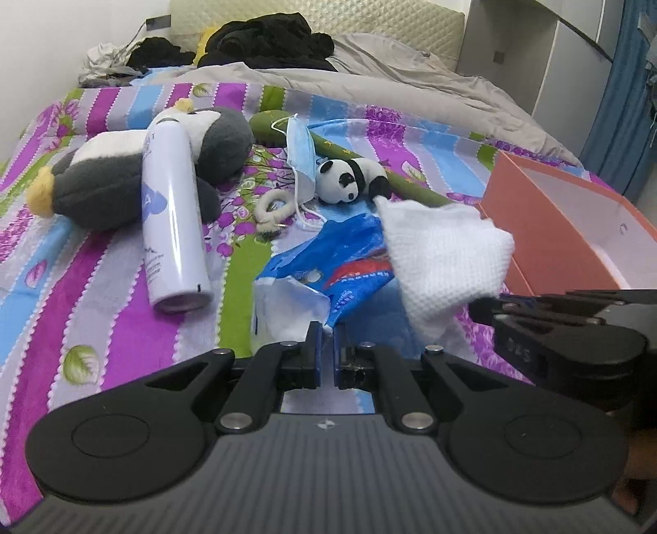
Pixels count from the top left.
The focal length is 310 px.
**Distance of the blue tissue pack at (329,263) relative to the white spray can at (173,222)? Use centimetres. Roughly is fine. Digits only.**
15

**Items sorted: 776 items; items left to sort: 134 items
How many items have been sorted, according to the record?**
776 items

**Between the grey duvet at (370,86) and the white spray can at (173,222), what's closest to the camera?**
white spray can

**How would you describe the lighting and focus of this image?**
The scene is evenly and brightly lit, and the objects on the bed are in reasonably clear focus.

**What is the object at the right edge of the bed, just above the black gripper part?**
An open pink box

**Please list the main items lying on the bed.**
Plush toys, spray can, face mask, blue packet, white cloth, open box, dark clothing

**Are the camera and the blue tissue pack at (329,263) more than 40 centimetres apart? True or false?**
false

**The grey-white penguin plush at (123,173) is how far from the camera? Use centimetres. Roughly is fine. Digits only.**
26

